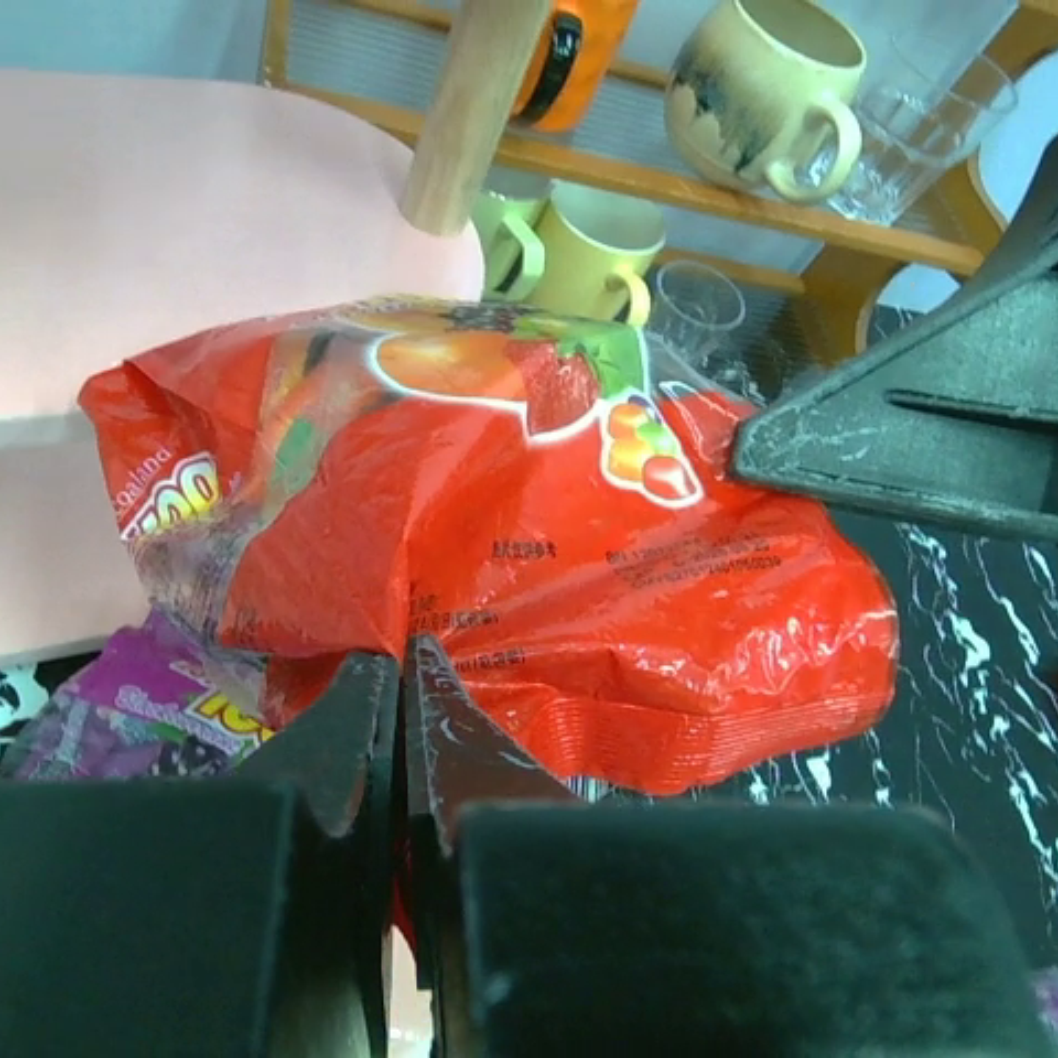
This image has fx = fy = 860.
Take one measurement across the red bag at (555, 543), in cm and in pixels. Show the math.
Real size ~ 18.2 cm
Edge pixels: (103, 461), (890, 605)
Size in the image = sqrt((890 - 103)**2 + (605 - 461)**2) = 800 px
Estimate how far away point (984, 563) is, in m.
0.644
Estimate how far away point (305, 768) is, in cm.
8.5
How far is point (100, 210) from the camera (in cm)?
31.2
